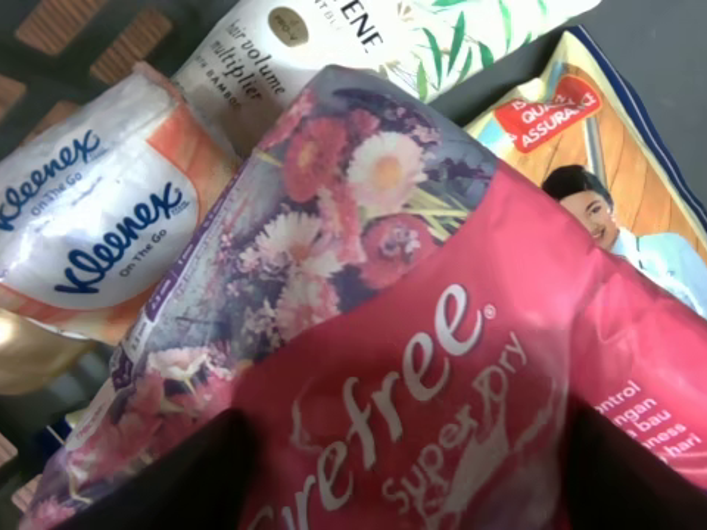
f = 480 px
the depth move for the bag near x=385, y=301 to reach the packet near x=423, y=43, relative to the camera, is farther
The vertical direction in the picture that takes the bag near x=385, y=301 to the packet near x=423, y=43 is up.
